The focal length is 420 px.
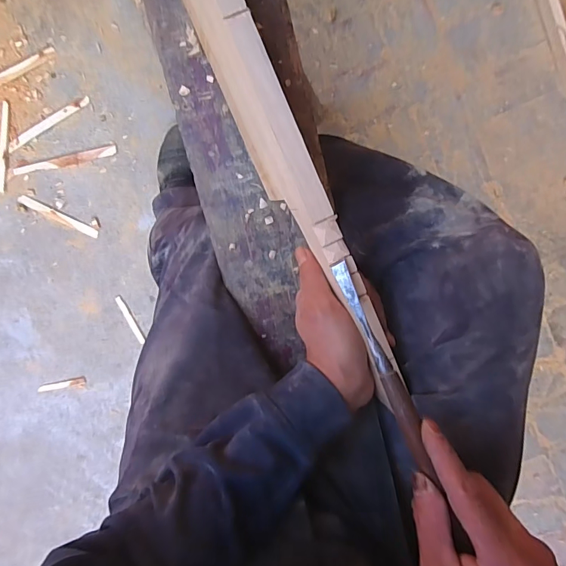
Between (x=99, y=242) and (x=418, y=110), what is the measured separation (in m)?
0.83

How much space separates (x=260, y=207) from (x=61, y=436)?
1072mm

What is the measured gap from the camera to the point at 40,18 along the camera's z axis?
3.186 ft

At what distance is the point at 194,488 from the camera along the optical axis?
32.6 cm

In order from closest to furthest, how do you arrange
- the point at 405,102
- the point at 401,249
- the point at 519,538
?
1. the point at 519,538
2. the point at 401,249
3. the point at 405,102

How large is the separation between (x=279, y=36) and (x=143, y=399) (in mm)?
407

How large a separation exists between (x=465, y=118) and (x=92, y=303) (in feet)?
3.35

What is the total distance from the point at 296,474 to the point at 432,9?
1025mm

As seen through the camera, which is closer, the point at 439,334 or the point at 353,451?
the point at 439,334

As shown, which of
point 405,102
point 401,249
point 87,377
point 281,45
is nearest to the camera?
point 401,249

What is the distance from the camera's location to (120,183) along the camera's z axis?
1018 mm

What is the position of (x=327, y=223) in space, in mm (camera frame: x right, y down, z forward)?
(35, -48, 333)

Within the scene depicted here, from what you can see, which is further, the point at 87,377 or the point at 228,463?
the point at 87,377

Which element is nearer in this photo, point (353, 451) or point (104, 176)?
point (353, 451)

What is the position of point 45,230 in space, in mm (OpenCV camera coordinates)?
(-608, -136, 1058)

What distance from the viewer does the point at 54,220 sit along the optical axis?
1.04m

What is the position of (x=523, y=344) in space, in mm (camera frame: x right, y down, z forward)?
(191, 48, 335)

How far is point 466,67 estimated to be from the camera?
36.99 inches

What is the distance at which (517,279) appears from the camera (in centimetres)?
32.5

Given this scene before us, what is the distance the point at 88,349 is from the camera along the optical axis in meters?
1.11

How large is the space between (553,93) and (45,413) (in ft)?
5.02

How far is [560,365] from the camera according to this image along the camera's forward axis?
107.4 cm

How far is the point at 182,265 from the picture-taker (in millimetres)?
491
